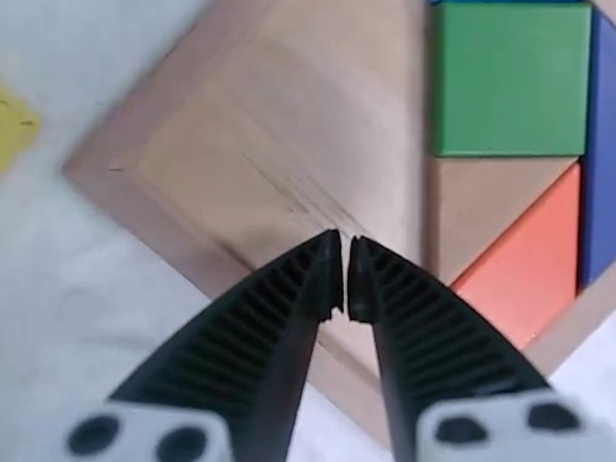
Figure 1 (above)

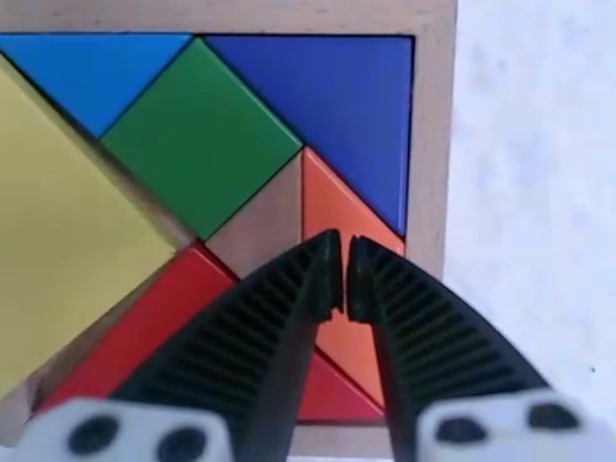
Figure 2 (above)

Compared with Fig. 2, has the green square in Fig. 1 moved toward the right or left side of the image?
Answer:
right
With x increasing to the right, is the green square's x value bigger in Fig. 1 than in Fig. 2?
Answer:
yes
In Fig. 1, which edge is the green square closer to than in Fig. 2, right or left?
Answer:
right
